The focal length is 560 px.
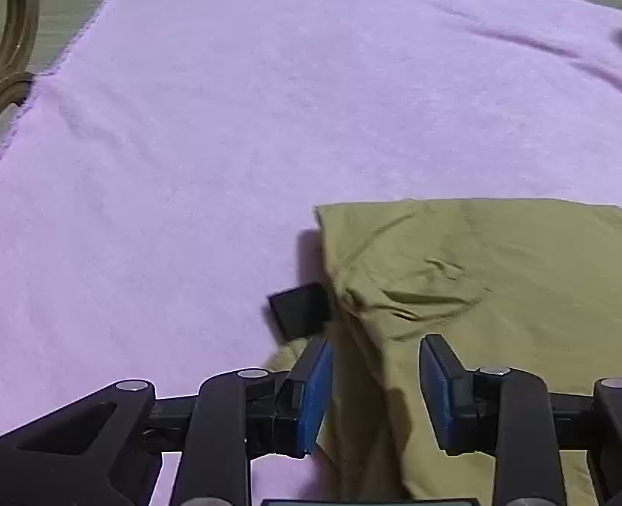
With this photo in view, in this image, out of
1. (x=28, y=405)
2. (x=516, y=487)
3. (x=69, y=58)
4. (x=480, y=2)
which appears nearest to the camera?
(x=516, y=487)

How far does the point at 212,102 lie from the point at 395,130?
0.125 metres

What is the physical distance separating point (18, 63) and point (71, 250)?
0.243 meters

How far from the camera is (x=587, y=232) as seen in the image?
25.3 cm

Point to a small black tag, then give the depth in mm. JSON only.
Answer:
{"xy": [300, 310], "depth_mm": 249}

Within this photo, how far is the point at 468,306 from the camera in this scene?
22.5 centimetres

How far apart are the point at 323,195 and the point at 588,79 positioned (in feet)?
0.951

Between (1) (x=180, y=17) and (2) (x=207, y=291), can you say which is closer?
(2) (x=207, y=291)

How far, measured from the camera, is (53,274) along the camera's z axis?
0.261 metres

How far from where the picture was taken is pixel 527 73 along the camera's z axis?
424 mm

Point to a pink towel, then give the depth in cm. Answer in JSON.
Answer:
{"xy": [258, 107], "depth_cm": 36.2}

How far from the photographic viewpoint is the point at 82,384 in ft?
0.733

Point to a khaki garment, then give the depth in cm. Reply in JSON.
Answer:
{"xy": [578, 310], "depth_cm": 22.4}

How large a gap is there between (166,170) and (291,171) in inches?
2.88

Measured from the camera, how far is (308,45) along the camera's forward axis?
16.71 inches

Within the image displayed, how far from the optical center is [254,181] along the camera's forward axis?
314mm

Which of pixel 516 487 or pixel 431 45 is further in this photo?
pixel 431 45

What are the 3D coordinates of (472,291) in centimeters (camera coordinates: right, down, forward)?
(6.8, 1.7, 22.8)

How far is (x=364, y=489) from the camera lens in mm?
191

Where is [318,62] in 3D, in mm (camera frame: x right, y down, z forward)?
(4, -144, 407)
